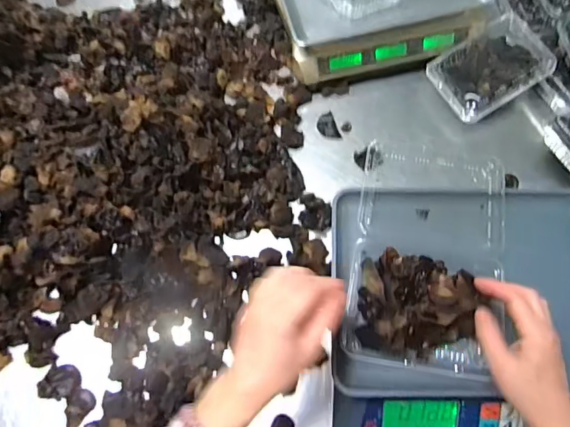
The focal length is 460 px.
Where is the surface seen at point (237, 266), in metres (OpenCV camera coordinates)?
(-0.065, 0.075, 0.674)

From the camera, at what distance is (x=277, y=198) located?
70.2 cm

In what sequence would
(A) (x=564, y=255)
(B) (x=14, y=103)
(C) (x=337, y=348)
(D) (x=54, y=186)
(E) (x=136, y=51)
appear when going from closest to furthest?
(C) (x=337, y=348) → (A) (x=564, y=255) → (D) (x=54, y=186) → (B) (x=14, y=103) → (E) (x=136, y=51)

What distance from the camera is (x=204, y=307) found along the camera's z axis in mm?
667

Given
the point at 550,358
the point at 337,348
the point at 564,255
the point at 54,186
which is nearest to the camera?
the point at 550,358

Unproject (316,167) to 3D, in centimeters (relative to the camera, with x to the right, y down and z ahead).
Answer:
(5.4, -7.7, 75.2)

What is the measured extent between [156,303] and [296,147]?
32.3 cm

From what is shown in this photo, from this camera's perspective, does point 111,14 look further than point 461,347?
Yes

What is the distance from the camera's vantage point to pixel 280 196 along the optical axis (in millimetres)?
707

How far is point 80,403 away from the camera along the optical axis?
63.8 centimetres

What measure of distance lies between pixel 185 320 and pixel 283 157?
0.286 m

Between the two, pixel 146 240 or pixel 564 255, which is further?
pixel 146 240

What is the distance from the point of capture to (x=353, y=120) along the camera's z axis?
785mm

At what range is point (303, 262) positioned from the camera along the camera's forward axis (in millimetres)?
681

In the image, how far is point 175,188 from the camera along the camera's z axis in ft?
2.248

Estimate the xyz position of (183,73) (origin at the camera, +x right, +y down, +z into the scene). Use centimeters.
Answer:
(-17.1, -24.1, 79.5)

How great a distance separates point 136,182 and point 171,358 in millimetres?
247

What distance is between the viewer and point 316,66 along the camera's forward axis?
74.8 centimetres

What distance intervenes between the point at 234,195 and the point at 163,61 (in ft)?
1.013

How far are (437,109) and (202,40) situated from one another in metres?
0.447

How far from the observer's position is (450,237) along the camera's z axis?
581mm

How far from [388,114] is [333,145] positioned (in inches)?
5.26

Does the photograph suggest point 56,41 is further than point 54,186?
Yes
